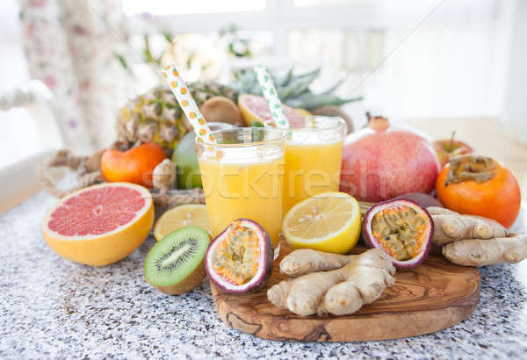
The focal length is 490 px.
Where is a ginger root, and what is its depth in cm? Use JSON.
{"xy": [335, 284], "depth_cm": 36.1}
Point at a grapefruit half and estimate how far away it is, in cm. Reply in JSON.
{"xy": [99, 223], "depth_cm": 45.4}
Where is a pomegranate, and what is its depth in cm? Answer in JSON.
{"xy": [386, 162], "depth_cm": 53.8}
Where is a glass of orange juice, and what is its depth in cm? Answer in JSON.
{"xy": [244, 177], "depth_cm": 42.9}
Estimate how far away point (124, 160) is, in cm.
52.8
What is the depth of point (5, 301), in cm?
40.9
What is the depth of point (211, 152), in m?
0.426
